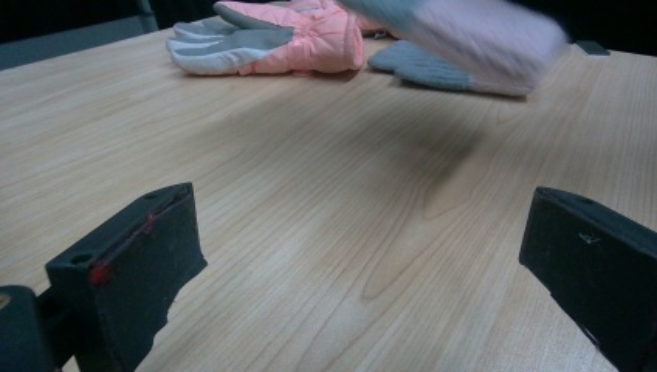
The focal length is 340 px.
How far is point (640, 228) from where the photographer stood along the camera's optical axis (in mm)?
65

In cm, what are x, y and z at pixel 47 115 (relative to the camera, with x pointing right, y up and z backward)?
(-23.9, 6.0, -28.3)

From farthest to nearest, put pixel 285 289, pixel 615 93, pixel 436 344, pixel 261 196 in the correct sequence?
pixel 615 93 > pixel 261 196 > pixel 285 289 > pixel 436 344

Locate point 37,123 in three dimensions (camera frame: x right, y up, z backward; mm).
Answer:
(-238, 52, -273)

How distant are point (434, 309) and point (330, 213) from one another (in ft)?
0.236

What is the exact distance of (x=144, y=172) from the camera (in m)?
0.216

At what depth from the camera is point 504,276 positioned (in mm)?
150

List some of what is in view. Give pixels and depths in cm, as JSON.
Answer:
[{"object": "lifted glove", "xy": [479, 30], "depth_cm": 16.2}]

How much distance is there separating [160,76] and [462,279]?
34.2cm

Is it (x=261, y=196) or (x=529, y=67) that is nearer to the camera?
(x=529, y=67)

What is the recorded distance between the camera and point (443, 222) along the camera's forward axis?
0.176 m

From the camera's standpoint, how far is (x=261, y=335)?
0.431 feet

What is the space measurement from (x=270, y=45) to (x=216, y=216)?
0.675 ft

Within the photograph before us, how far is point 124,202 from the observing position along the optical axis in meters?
0.194

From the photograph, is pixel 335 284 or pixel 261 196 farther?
pixel 261 196

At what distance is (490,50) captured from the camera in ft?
0.531

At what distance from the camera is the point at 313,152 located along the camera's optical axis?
9.04 inches

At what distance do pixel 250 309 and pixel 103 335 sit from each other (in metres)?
0.083
